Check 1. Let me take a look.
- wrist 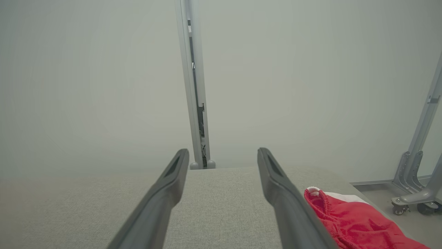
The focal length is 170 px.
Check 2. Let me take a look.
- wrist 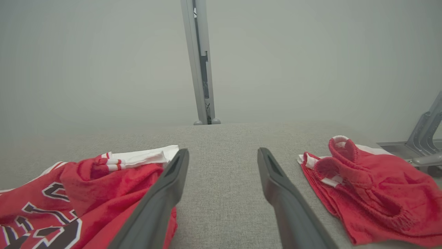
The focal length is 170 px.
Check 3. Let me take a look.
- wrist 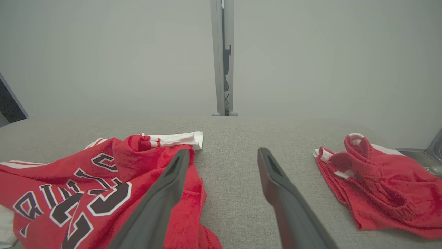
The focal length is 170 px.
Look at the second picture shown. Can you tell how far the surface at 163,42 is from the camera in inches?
23 in

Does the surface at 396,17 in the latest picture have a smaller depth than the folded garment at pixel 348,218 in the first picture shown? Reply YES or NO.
NO

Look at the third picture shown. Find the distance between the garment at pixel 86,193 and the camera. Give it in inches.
7 in

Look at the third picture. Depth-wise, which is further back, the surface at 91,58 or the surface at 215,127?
the surface at 91,58

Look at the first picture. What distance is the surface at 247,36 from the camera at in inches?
24 in

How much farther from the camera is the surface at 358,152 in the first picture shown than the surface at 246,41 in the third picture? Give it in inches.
7 in

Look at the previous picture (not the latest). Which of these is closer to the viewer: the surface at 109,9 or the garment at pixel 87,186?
the garment at pixel 87,186

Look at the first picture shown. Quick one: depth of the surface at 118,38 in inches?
23 in

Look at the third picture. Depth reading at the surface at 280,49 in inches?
24 in

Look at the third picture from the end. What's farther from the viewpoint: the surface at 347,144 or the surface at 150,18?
the surface at 347,144

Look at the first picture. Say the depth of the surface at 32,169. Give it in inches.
29 in

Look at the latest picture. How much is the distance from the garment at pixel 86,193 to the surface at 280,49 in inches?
26 in

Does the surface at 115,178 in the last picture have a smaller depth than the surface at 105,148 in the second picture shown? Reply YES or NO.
YES

